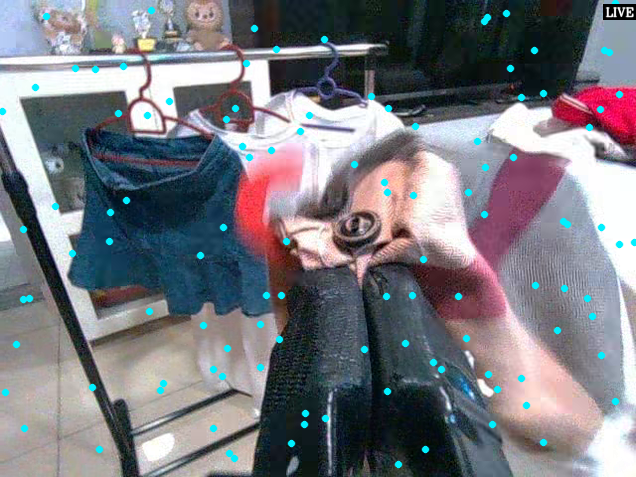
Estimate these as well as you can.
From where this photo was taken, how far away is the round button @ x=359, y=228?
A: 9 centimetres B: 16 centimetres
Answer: A
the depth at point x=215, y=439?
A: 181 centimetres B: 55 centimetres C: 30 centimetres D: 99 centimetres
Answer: D
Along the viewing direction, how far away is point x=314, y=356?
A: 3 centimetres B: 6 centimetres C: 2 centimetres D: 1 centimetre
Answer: B
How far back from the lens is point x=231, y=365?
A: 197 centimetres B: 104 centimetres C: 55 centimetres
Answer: B
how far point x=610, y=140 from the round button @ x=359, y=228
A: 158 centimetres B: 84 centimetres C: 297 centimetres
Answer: B
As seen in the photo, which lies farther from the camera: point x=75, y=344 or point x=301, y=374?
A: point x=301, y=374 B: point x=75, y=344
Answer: B
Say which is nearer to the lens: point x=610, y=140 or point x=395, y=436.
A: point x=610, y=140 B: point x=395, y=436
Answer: B
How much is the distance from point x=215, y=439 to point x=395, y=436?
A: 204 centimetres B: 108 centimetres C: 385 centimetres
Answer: B
